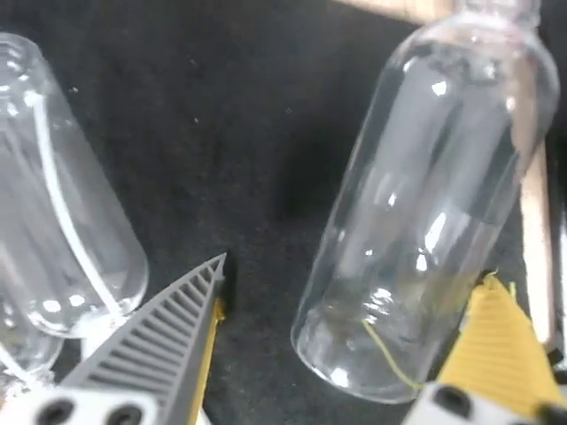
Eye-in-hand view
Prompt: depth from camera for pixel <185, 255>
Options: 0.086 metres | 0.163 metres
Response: 0.163 metres

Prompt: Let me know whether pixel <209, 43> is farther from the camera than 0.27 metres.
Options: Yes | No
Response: No

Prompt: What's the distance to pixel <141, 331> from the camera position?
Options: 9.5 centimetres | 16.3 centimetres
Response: 9.5 centimetres

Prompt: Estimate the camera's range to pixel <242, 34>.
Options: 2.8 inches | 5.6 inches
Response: 5.6 inches

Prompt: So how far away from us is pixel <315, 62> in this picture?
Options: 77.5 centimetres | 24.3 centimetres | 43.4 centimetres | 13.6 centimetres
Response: 13.6 centimetres

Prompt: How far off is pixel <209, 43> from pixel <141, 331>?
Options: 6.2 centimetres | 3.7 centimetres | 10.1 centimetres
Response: 10.1 centimetres

